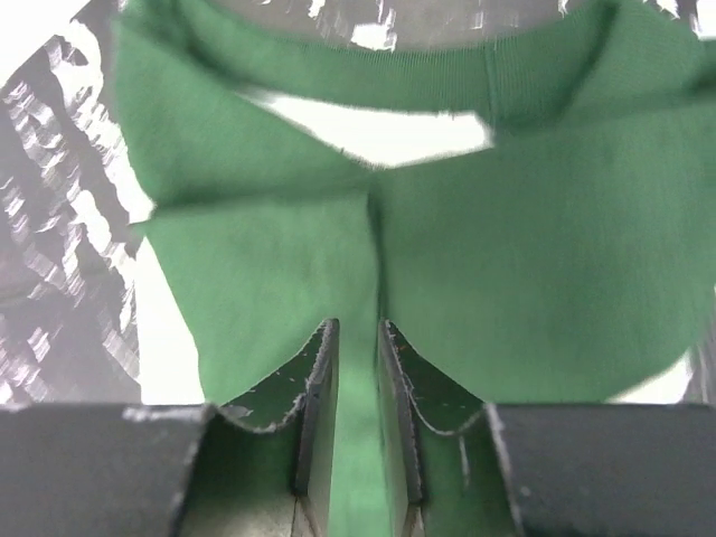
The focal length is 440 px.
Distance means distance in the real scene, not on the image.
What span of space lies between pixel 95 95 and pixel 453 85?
166 mm

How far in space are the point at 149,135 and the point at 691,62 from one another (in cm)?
19.6

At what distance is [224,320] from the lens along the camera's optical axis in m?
0.196

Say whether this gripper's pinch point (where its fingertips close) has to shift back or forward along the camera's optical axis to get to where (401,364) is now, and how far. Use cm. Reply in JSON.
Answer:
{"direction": "back", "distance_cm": 4.7}

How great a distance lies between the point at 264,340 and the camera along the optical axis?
0.631ft

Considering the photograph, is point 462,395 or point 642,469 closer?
point 642,469

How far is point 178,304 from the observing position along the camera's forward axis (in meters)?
0.202

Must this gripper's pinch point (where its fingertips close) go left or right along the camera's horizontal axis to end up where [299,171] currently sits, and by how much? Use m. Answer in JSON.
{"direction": "left", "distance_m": 0.024}

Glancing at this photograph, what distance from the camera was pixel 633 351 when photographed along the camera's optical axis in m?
0.145

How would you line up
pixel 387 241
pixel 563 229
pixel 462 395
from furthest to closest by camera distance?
1. pixel 387 241
2. pixel 563 229
3. pixel 462 395

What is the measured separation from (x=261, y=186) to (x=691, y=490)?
0.172m

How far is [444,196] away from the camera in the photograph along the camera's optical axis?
0.519ft

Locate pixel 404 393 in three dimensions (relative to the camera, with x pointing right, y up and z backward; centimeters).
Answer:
(0.8, -2.3, -8.5)

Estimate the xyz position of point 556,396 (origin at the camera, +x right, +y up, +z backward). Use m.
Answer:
(0.070, -0.045, -0.158)

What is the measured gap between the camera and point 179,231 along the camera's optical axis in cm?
18.8

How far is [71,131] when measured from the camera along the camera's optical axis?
8.39 inches

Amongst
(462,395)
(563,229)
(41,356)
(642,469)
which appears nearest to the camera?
(642,469)

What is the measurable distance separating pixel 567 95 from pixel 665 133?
1.21 inches

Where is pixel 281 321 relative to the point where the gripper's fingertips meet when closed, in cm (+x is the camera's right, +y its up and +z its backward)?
(-3.3, -0.1, -3.8)

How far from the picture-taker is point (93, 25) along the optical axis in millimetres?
193

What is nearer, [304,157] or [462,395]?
[462,395]

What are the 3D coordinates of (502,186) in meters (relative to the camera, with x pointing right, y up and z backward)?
(0.048, 0.030, -0.151)

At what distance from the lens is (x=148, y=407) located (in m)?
0.035

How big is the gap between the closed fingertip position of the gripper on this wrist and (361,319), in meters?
0.026

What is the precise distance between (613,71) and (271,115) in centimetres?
11.9

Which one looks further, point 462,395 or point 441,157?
point 441,157

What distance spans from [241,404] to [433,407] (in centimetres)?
3.5
